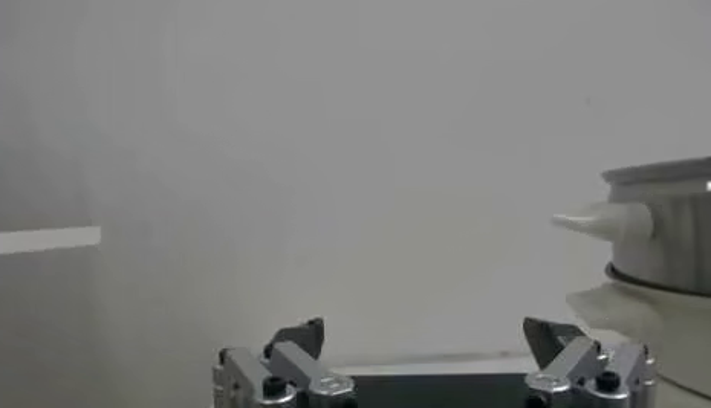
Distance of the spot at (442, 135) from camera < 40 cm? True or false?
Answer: false
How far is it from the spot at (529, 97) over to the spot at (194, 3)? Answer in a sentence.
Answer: The 3D distance between the spot at (529, 97) and the spot at (194, 3) comes to 46 cm.
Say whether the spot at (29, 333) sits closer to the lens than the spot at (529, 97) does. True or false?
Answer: false
